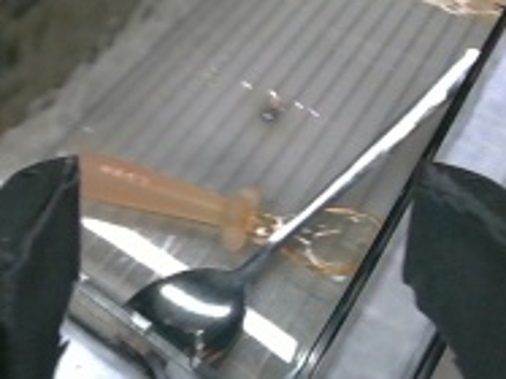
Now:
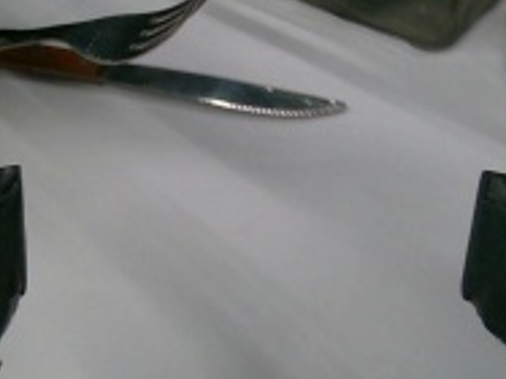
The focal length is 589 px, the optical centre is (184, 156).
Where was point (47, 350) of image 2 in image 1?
out of view
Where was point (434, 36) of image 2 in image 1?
out of view
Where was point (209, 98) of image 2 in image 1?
out of view
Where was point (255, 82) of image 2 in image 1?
out of view
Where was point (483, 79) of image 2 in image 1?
out of view
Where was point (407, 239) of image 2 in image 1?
out of view
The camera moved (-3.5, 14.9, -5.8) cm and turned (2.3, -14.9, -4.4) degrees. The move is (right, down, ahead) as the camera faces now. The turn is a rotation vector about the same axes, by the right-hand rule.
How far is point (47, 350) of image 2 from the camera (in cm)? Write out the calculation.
Same point in image 1: out of view, so can't triangulate
Estimated depth ≈ 18.6 cm
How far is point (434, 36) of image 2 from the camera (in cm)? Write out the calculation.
Same point in image 1: out of view, so can't triangulate
Estimated depth ≈ 22.3 cm
